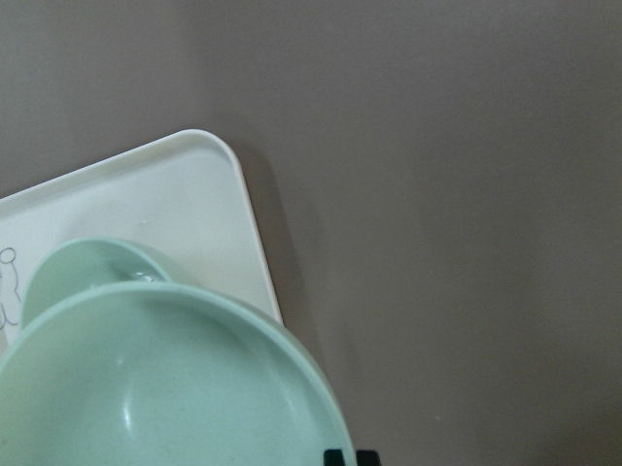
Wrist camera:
Seen from the camera, the spot at 151,298 lies at a depth of 19.1 cm.
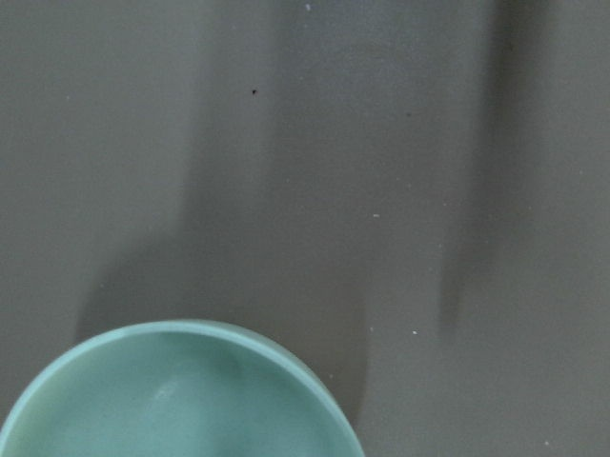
Seen from the camera, the spot at 568,83 lies at a depth of 18.8 cm.
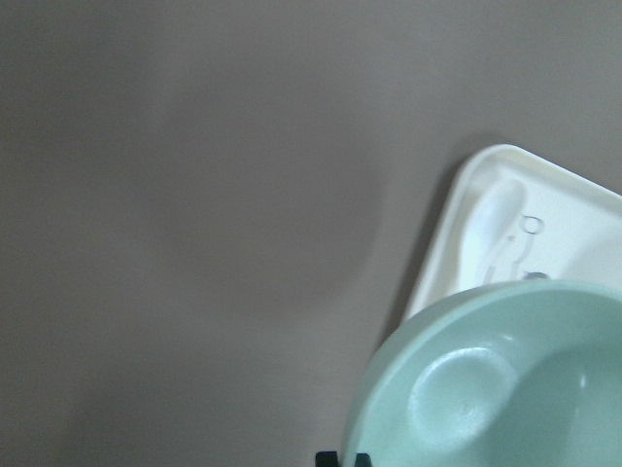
Seen from the camera, the spot at 248,417 lies at a depth of 27.3 cm.
